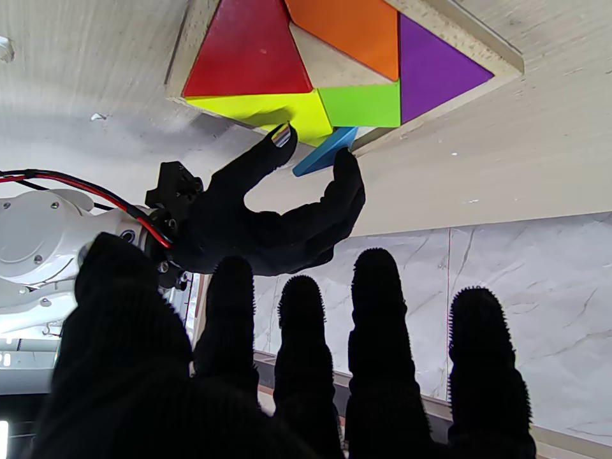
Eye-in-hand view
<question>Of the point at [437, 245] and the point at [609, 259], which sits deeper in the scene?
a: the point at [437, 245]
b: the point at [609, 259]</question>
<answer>a: the point at [437, 245]</answer>
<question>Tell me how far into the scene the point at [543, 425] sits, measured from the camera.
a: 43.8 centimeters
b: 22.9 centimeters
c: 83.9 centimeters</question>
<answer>a: 43.8 centimeters</answer>
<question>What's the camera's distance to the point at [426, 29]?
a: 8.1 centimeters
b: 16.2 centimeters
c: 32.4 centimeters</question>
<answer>b: 16.2 centimeters</answer>
